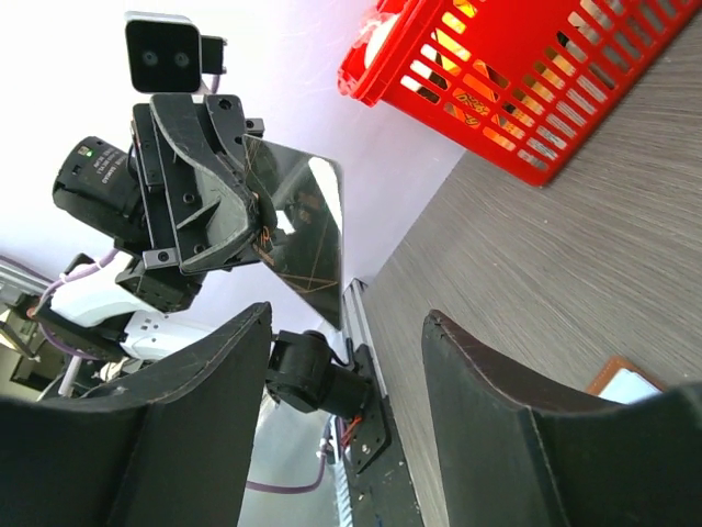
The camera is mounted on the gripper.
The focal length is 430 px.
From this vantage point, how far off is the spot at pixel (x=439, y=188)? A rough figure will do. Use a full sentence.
The spot at pixel (x=439, y=188) is at a depth of 72 cm.

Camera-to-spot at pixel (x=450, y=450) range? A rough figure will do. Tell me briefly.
The depth at the spot at pixel (x=450, y=450) is 11 cm.

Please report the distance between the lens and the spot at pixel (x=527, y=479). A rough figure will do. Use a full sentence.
Along the camera's viewing axis, the spot at pixel (x=527, y=479) is 6 cm out.

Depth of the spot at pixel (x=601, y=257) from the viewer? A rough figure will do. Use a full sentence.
The z-distance from the camera to the spot at pixel (x=601, y=257) is 37 cm.

